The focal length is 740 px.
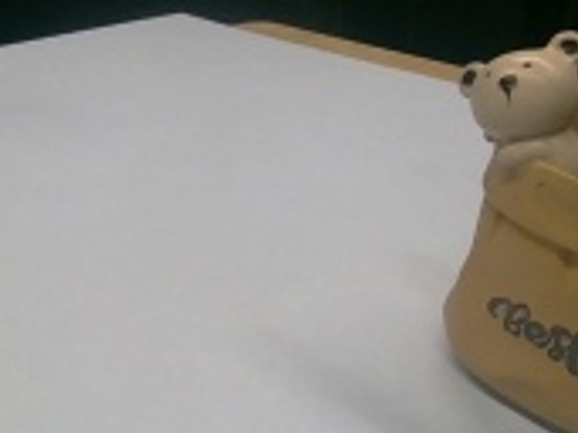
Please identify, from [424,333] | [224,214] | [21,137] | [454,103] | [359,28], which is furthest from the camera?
[359,28]

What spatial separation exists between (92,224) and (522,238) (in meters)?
0.200

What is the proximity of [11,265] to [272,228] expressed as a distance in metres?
0.110

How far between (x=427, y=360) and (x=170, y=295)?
0.098m

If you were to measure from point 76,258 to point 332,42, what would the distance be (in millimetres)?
457

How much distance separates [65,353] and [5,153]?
0.192m

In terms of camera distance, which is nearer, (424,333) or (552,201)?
(552,201)

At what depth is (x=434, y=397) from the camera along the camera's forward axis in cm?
22.9

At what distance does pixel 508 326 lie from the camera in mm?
210

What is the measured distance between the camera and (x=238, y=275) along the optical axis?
0.292 metres

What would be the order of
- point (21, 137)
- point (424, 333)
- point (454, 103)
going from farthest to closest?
1. point (454, 103)
2. point (21, 137)
3. point (424, 333)

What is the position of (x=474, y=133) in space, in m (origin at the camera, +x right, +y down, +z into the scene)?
(0.109, -0.049, 0.433)

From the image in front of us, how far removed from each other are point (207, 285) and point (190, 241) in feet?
0.119

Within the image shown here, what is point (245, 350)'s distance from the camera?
0.250 meters

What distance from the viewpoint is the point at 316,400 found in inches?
8.96

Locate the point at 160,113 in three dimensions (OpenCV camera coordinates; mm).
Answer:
(-82, -66, 463)

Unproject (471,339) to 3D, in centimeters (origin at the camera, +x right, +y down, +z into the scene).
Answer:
(5.5, 3.7, 22.4)

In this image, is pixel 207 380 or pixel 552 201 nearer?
pixel 552 201

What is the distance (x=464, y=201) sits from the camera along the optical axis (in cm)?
35.3

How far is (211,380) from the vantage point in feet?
0.772

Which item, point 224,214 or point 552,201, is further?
point 224,214

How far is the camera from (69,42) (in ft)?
2.051

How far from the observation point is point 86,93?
499mm
